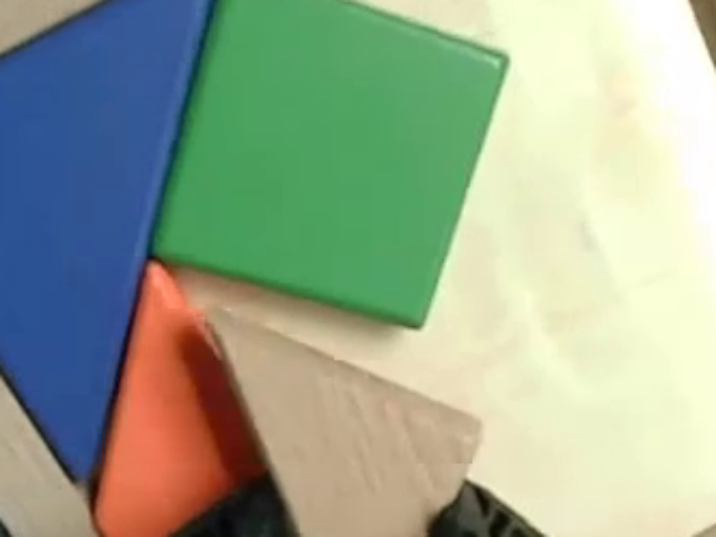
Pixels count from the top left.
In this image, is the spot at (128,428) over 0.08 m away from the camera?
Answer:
yes
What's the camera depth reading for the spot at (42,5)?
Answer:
0.114 m
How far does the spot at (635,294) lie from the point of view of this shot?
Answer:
0.133 m
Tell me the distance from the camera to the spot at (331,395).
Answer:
0.110 m
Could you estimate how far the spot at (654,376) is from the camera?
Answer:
0.135 m
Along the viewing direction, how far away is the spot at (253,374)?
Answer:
0.109 m
